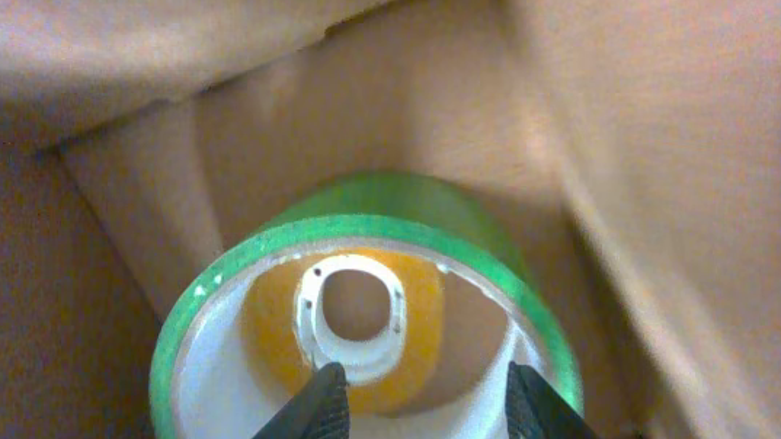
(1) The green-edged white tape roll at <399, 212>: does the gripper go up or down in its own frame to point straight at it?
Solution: up
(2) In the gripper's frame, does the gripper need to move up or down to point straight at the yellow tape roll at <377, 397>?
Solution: down
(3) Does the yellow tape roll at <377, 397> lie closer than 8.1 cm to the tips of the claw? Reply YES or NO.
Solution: YES
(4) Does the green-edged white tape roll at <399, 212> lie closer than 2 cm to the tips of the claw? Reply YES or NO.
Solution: NO
